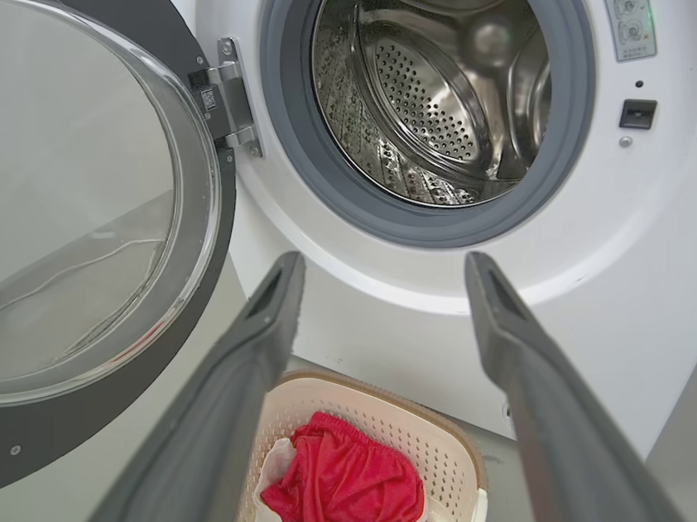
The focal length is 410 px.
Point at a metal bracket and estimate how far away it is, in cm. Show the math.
Position in the image: (219, 93)
Opposite edges: (198, 107), (247, 96)
Apparent span = √((247 − 198)² + (107 − 96)²) = 50 px
Physical span ≈ 6.0 cm
Distance from the camera = focal length × physical span ÷ apparent span = 410 × 6.0 ÷ 50 = 49.2 cm
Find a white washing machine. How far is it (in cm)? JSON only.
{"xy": [529, 105], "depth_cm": 70.8}
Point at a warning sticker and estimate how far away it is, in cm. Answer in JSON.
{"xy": [628, 36], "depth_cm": 29.2}
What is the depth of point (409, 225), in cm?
48.9
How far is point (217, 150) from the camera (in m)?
0.482
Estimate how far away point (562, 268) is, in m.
0.412
